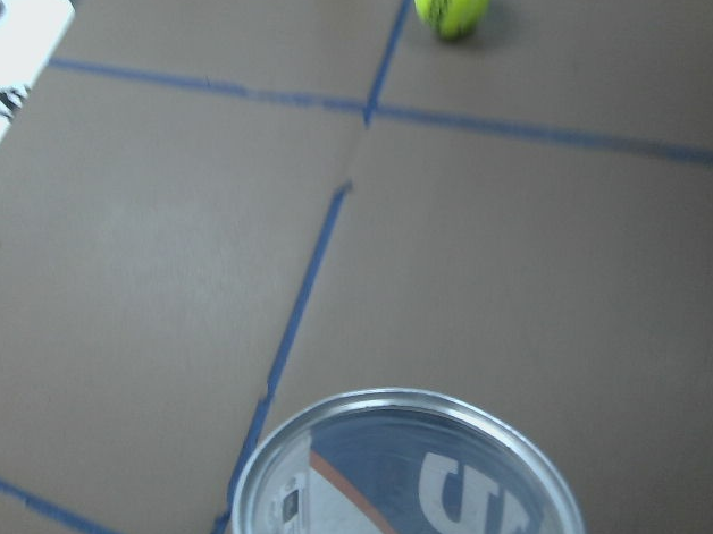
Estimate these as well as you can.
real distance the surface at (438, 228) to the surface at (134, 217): 28.6 centimetres
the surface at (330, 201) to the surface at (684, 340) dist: 28.7 centimetres
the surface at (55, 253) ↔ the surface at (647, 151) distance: 53.0 centimetres
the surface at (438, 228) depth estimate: 42.9 centimetres
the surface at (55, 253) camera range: 50.3 centimetres
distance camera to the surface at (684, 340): 35.9 centimetres
